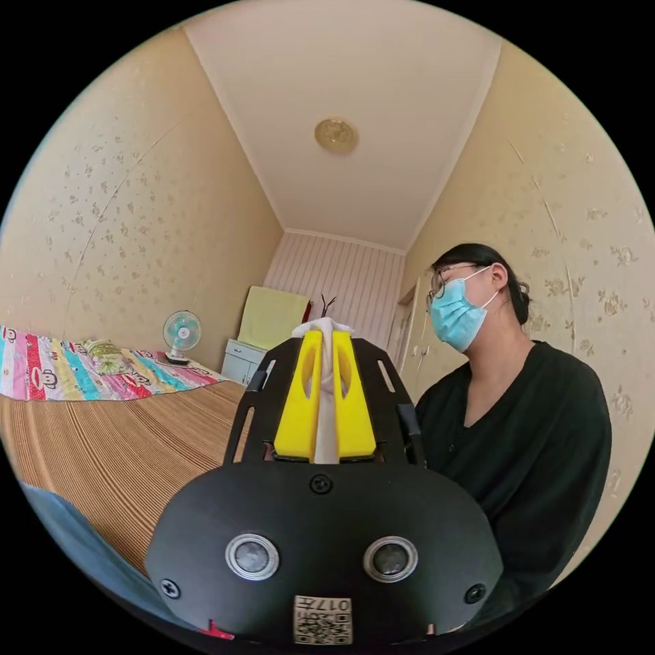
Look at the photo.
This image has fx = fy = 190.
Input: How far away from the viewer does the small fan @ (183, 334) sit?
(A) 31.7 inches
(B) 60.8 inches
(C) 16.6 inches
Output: B
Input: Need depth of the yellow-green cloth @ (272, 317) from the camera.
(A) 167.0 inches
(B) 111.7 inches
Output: B
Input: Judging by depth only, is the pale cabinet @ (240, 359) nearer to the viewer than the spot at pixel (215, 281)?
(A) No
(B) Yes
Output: A
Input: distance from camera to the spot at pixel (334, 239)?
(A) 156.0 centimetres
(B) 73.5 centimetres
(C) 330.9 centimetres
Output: C
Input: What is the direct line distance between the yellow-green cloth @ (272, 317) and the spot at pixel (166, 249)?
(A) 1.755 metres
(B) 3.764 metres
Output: A
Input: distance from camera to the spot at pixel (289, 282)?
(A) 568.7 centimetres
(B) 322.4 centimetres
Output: B
